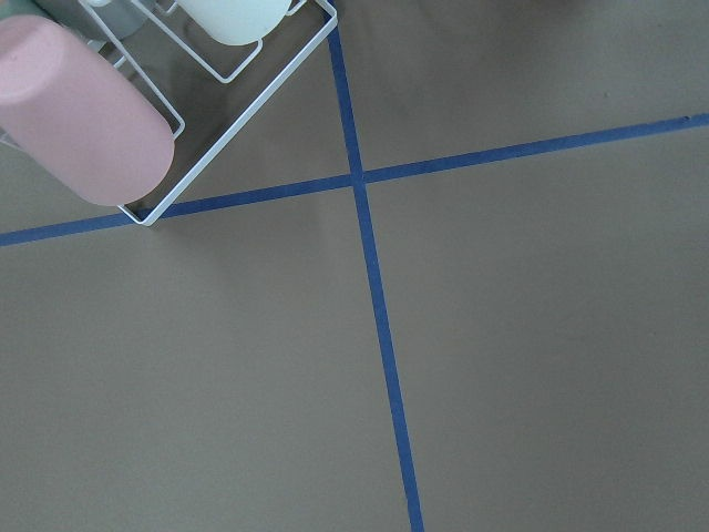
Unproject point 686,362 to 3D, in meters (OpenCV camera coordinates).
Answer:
(0.257, 0.073, 0.398)

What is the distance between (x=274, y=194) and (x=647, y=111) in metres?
0.302

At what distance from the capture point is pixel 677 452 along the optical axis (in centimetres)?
39.5

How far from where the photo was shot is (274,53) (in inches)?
16.18

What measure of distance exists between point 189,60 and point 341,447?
32.8cm

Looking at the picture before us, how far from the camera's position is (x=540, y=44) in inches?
16.11

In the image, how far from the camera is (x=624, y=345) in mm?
399

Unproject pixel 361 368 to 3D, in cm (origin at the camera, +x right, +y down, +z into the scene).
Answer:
(0.5, 7.7, 40.1)

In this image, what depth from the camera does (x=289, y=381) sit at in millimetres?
402

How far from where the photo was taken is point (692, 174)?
1.324ft

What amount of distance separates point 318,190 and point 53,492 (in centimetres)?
31.4

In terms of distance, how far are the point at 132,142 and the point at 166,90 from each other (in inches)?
4.94

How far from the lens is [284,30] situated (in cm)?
41.1

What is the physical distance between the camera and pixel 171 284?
0.406m

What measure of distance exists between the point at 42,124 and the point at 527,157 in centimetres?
32.9

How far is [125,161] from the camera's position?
31.1 cm

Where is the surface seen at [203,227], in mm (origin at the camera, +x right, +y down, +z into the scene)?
(-120, -33, 407)

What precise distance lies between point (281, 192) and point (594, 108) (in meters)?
0.256
